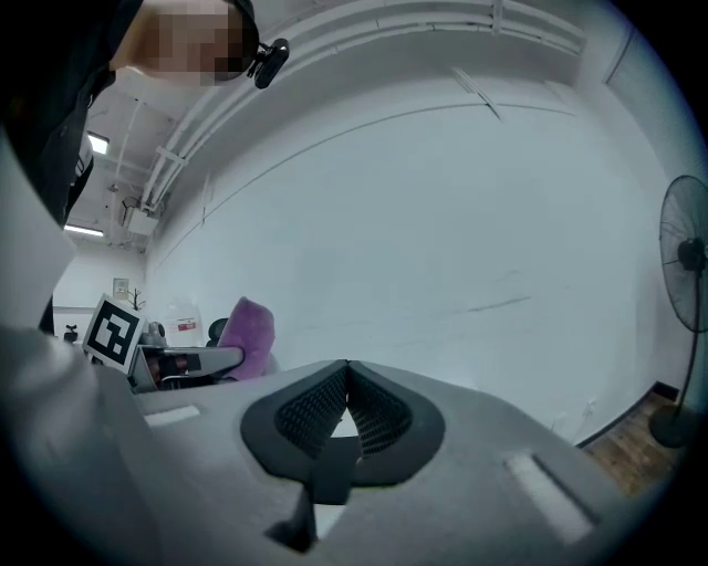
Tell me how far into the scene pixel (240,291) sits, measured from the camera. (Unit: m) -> About 0.995 metres.
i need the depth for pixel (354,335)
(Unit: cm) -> I'd say 72.1 centimetres.
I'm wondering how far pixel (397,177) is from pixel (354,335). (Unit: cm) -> About 74.1 centimetres.
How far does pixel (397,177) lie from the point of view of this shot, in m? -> The depth is 0.679 metres.
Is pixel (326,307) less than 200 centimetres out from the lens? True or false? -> True.
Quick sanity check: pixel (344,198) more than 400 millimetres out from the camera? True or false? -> True.
